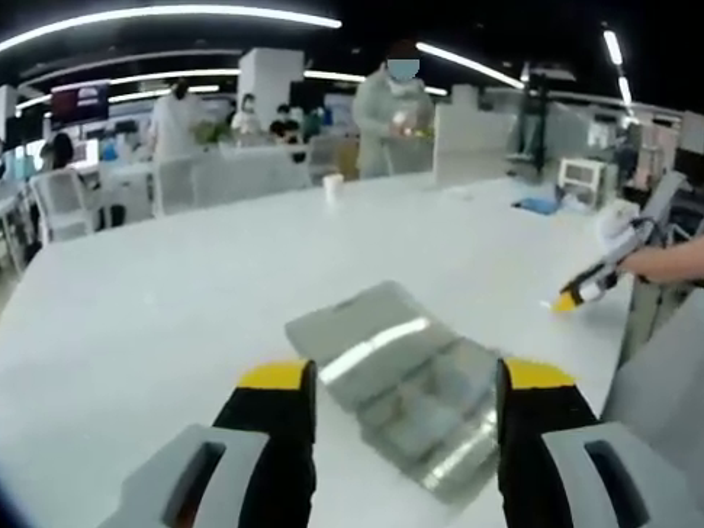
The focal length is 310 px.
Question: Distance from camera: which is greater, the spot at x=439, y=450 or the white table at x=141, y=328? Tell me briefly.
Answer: The white table at x=141, y=328 is further away.

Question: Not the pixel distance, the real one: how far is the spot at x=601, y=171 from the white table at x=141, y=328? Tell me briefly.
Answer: approx 1579 mm

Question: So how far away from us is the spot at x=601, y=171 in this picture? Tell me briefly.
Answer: Estimated at 954 mm.

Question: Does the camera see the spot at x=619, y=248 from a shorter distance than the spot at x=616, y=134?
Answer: yes

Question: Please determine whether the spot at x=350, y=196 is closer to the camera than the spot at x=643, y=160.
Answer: yes

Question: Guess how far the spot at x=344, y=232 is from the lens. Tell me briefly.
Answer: Somewhere near 798 mm.

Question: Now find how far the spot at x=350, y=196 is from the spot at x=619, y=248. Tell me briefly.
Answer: About 964 mm, straight-line.

